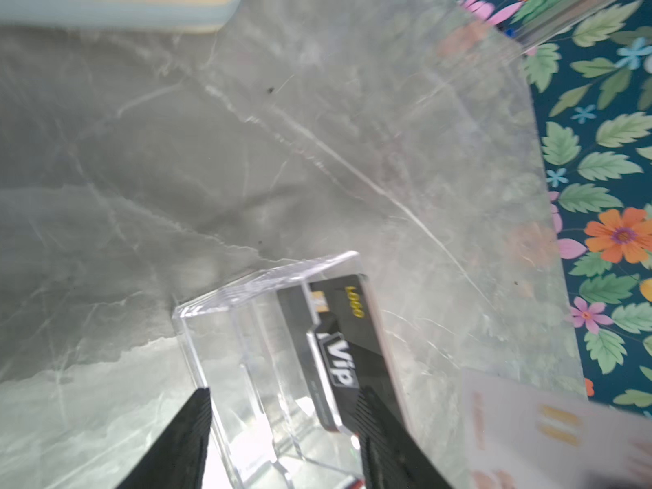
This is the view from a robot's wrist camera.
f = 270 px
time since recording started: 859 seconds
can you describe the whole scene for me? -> a clear plastic holder sits on a grey marble-look surface, with a black vip card by it and the dark tips of a gripper reaching in from the bottom. a blurry pale card pokes in at the lower right. along the right side there's a dark blue floral pattern with green leaves and orange and pink flowers.
Please tell me the depth of the thin pale card at column 546, row 424 as seen from the camera. Answer in centimeters. No need to be exact. -> 9
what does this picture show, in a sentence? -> it's a close view of a gripper over a see-through plastic container and a black card on a grey marbled surface, with a colourful flower print off to the right.
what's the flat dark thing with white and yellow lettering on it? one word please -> card
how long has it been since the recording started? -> it's been 859 seconds since the recording started.
